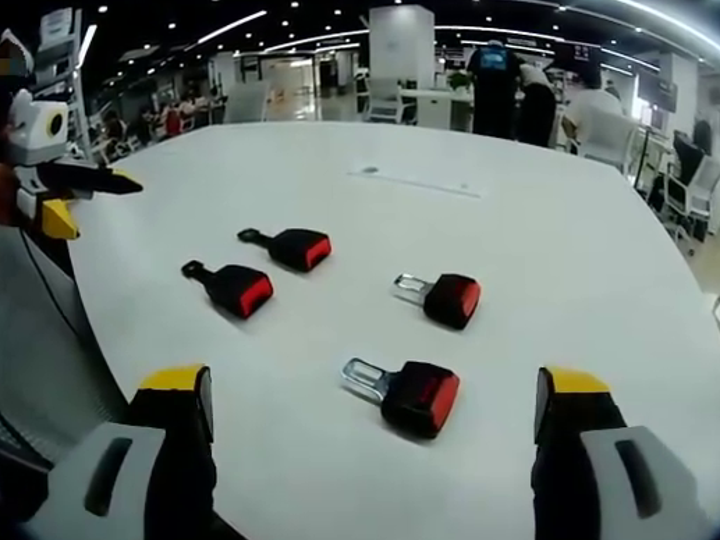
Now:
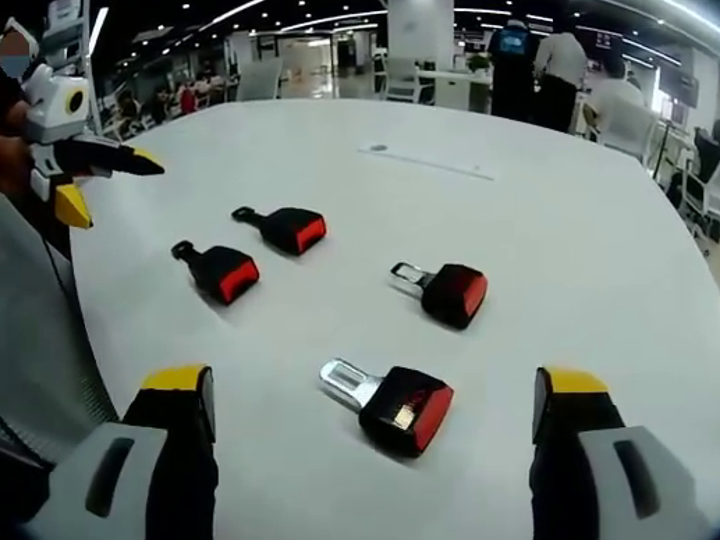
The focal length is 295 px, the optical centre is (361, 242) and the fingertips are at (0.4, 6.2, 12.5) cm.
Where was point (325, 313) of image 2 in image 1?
[338, 322]
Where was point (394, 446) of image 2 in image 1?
[412, 429]
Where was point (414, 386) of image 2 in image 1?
[427, 376]
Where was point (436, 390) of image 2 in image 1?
[446, 378]
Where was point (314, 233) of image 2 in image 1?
[320, 251]
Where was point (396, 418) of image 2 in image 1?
[414, 403]
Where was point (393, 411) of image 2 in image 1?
[411, 398]
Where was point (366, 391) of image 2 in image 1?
[384, 385]
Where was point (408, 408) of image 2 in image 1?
[424, 394]
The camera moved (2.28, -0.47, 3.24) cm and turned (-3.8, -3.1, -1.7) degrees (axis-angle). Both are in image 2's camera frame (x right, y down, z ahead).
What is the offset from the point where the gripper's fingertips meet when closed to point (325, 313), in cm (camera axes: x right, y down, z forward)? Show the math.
In image 1: (338, 322)
Lens distortion: small
Without the rotation = (338, 322) rotated by (3.8, 3.1, 1.7) degrees = (352, 301)
Parallax in x = 352 - 325 = 27 px
Pixels from centre = 352 - 361 = -9 px
Depth = (focal length × move right - pixels from centre × move ahead) / parallax = (295 × 2.28 - (-9) × 3.24) / 27 = (672.6 - (-29.16)) / 27 = 701.76 / 27 = 26.0 cm
Right of the camera ≈ -3.3 cm
Down from the camera ≈ 6.5 cm
Offset = (right, down, depth) - fingertips = (-3.3, 6.5, 26.0) - (0.4, 6.2, 12.5) = (-3.7, 0.3, 13.5) cm
Between the fingers? no
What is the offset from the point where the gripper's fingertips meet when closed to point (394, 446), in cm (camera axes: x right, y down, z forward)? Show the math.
In image 1: (412, 429)
Lens distortion: too large to triangulate
Depth ≈ 15.3 cm
Right of the camera ≈ 2.1 cm
Down from the camera ≈ 12.9 cm
Offset = (right, down, depth) - fingertips = (2.1, 12.9, 15.3) - (0.4, 6.2, 12.5) = (1.7, 6.7, 2.8) cm
Between the fingers? no
